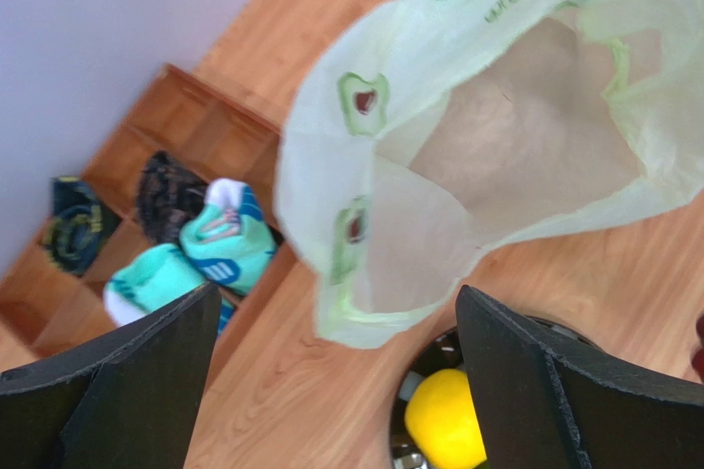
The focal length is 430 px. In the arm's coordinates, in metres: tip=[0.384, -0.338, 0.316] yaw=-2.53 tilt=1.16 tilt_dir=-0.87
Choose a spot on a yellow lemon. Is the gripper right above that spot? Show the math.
Yellow lemon: pixel (442, 425)
Going straight down, the gripper lands at: (396, 343)
Gap right in the picture ≈ 0.040 m
Gap up in the picture ≈ -0.067 m
Picture right, in the arm's axes = (cos(yaw), sin(yaw)) = (cos(-2.53), sin(-2.53)) = (-0.819, -0.574)
Picture up, in the arm's axes = (-sin(yaw), cos(yaw)) = (0.574, -0.819)
Move = gap right × picture right + gap up × picture up = 0.040 × (-0.819, -0.574) + (-0.067) × (0.574, -0.819) = (-0.071, 0.032) m
Goal = tip + move = (0.384, -0.338) + (-0.071, 0.032) = (0.313, -0.306) m
Distance to move = √((-0.071)² + 0.032²) = 0.078 m
Lined up (within 0.02 m)? 0.078 ≥ 0.02, so no
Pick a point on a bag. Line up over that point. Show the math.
Bag: pixel (504, 122)
Going straight down, the gripper lands at: (396, 343)
Gap right in the picture ≈ 0.122 m
Gap up in the picture ≈ 0.235 m
Picture right, in the arm's axes = (cos(yaw), sin(yaw)) = (cos(-2.53), sin(-2.53)) = (-0.819, -0.574)
Picture up, in the arm's axes = (-sin(yaw), cos(yaw)) = (0.574, -0.819)
Move = gap right × picture right + gap up × picture up = 0.122 × (-0.819, -0.574) + 0.235 × (0.574, -0.819) = (0.035, -0.262) m
Goal = tip + move = (0.384, -0.338) + (0.035, -0.262) = (0.419, -0.600) m
Distance to move = √(0.035² + (-0.262)²) = 0.264 m
Lined up already (within 0.02 m)? 0.264 ≥ 0.02, so no
